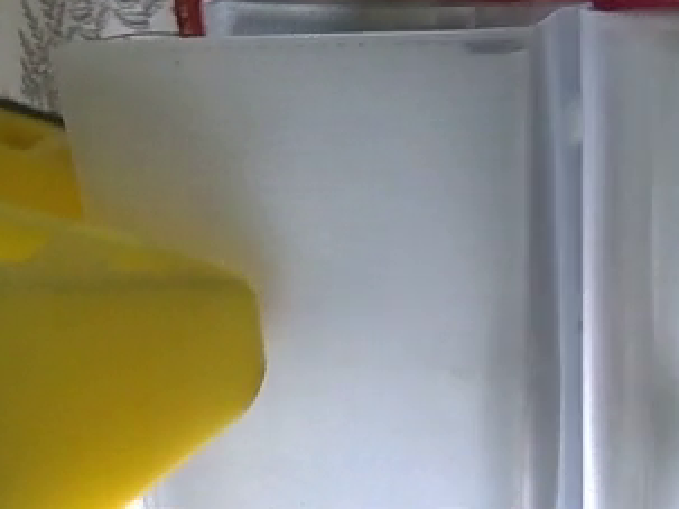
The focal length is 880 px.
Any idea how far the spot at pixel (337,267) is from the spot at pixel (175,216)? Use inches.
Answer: about 0.9 in
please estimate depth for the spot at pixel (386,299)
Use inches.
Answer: about 4.1 in
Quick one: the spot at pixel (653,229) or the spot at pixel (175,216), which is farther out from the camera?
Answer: the spot at pixel (175,216)
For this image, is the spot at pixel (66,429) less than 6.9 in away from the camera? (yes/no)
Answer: yes
